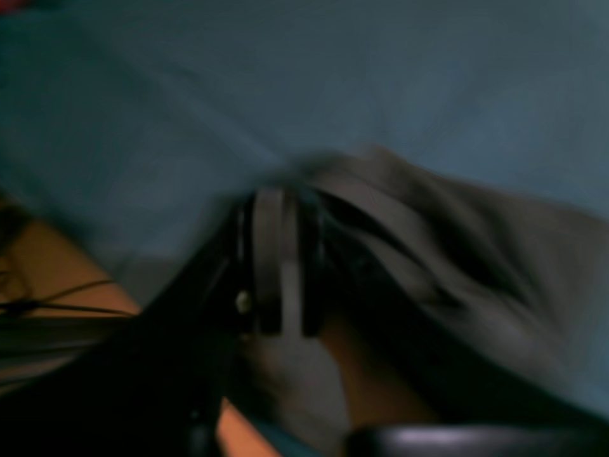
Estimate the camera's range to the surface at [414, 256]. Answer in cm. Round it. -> 25 cm
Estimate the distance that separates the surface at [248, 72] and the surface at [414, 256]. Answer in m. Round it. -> 0.21 m
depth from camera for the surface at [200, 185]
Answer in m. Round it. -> 0.29 m
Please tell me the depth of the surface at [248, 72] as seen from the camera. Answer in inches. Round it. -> 12 in
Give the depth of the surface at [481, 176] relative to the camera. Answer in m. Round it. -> 0.25 m
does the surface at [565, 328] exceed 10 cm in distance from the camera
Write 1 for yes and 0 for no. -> 1
